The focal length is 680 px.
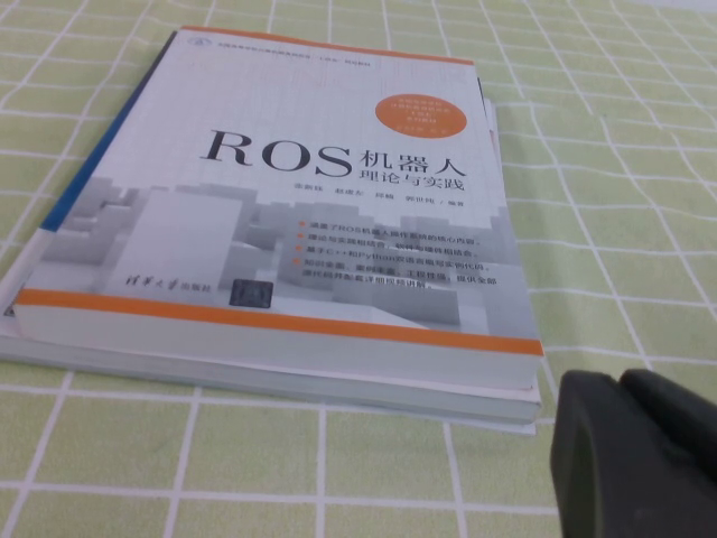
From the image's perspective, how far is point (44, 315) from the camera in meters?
0.263

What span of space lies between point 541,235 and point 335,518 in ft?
0.635

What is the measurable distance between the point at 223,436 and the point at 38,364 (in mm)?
87

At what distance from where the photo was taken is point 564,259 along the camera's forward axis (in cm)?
34.8

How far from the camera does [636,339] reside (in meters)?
0.304

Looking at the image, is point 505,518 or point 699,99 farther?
point 699,99

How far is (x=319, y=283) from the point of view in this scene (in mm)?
276

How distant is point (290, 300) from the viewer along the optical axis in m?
0.268

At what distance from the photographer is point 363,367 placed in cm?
26.3

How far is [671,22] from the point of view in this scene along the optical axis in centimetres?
61.5

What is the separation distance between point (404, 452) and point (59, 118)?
1.020 feet

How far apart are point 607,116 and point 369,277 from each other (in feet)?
0.907

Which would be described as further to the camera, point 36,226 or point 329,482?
point 36,226

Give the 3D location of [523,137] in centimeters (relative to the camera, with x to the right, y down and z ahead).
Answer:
(10.5, -9.0, 44.4)

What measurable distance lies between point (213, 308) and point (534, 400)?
0.419ft

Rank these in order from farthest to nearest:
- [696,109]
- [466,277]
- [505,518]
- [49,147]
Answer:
[696,109], [49,147], [466,277], [505,518]

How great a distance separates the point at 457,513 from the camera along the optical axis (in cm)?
23.9

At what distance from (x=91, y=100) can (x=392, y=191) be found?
0.235 meters

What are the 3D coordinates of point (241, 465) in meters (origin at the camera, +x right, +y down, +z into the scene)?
(-0.044, 0.070, 0.252)

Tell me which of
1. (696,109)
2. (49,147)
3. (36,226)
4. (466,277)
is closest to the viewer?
(466,277)

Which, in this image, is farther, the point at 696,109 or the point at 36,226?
the point at 696,109

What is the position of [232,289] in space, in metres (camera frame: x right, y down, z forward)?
(-0.051, 0.006, 0.271)

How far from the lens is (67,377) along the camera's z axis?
0.280 metres
